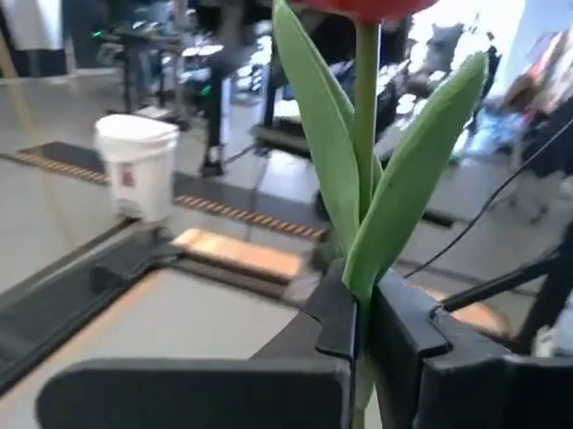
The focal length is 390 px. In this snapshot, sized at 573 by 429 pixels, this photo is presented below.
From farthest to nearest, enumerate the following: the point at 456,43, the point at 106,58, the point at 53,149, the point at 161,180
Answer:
the point at 106,58 → the point at 53,149 → the point at 456,43 → the point at 161,180

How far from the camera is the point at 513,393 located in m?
0.034

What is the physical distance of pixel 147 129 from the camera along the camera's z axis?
7.973ft

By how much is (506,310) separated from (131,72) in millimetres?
4116

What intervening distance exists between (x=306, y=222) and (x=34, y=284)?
166.4cm

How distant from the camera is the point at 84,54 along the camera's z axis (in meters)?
5.443

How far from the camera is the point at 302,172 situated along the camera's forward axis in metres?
3.816

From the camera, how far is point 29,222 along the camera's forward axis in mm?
2499

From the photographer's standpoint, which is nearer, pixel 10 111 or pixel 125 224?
pixel 125 224

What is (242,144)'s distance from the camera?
157.77 inches

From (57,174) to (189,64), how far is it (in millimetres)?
2031

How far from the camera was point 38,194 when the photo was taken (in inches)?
110.83

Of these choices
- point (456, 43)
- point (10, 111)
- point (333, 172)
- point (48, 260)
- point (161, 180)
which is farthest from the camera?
point (10, 111)

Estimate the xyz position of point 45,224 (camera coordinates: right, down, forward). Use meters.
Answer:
(-1.458, 0.063, 2.490)

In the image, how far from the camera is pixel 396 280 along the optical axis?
0.295 ft

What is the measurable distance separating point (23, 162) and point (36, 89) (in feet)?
7.837

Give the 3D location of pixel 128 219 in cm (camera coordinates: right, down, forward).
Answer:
(-102.4, 3.6, 262.9)

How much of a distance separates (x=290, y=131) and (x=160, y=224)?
5.274ft

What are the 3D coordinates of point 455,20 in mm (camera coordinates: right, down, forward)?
(1430, -1643, 3144)

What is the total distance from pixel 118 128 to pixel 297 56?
8.411 feet

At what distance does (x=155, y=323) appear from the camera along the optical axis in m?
0.675

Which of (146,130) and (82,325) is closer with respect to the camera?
(82,325)

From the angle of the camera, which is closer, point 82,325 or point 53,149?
point 82,325
